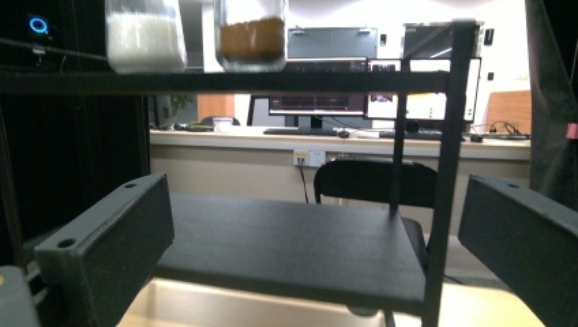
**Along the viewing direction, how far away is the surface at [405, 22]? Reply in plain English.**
I'd say 3.73 meters.

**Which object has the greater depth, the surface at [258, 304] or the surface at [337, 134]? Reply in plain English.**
The farther one is the surface at [337, 134].

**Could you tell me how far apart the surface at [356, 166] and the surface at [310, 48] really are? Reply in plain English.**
Roughly 3.38 meters.

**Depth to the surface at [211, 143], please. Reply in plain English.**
Roughly 1.60 meters from the viewpoint.

